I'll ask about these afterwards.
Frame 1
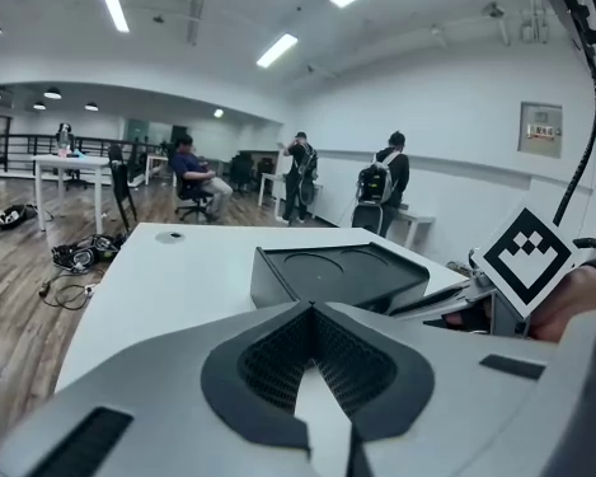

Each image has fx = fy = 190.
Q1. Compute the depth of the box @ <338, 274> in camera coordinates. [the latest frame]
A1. about 0.26 m

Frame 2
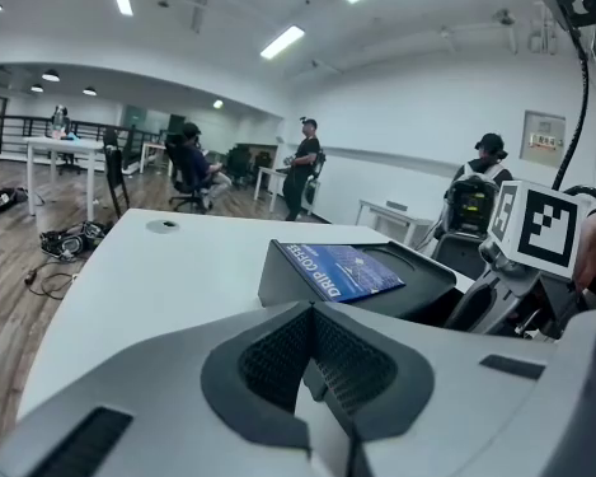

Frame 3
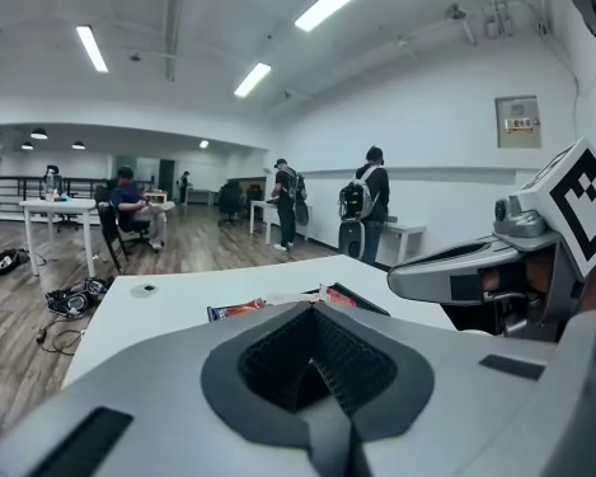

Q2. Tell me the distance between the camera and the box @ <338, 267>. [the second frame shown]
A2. about 0.20 m

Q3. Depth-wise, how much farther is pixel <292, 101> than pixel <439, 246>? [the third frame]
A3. about 1.62 m

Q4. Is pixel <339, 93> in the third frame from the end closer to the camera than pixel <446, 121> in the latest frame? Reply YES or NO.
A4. NO

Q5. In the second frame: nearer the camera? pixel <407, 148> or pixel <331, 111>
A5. pixel <407, 148>

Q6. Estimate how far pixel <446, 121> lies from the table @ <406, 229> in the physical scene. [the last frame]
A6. about 1.41 m

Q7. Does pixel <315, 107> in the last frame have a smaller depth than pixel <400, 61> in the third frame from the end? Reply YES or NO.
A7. NO

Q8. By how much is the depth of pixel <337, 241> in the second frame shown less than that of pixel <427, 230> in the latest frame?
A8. 1.56 m

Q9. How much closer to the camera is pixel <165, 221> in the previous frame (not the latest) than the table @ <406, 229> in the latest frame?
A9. 1.51 m

